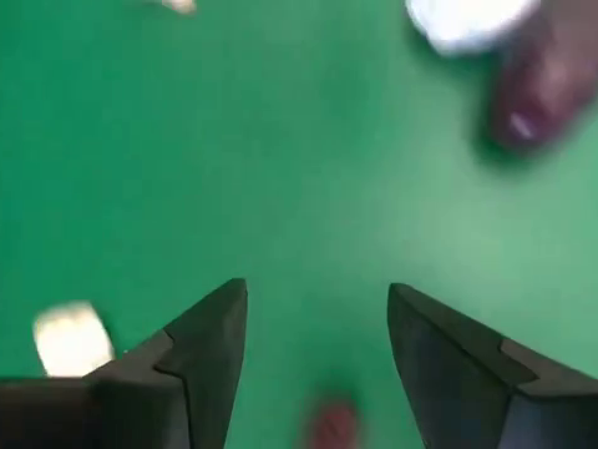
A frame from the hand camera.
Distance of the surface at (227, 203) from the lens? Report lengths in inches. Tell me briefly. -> Measured from the camera, the surface at (227, 203) is 8.3 inches away.
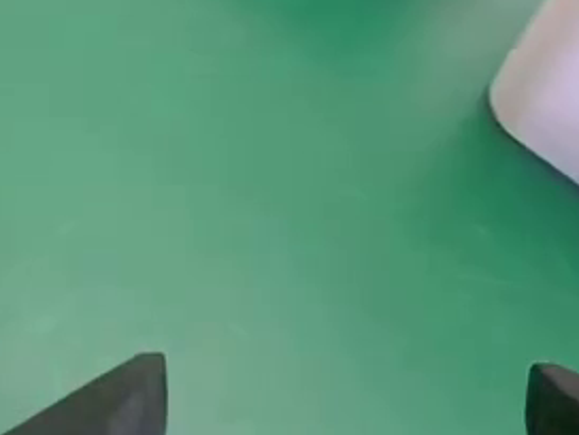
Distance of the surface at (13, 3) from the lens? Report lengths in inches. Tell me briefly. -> Measured from the camera, the surface at (13, 3) is 10.7 inches away.
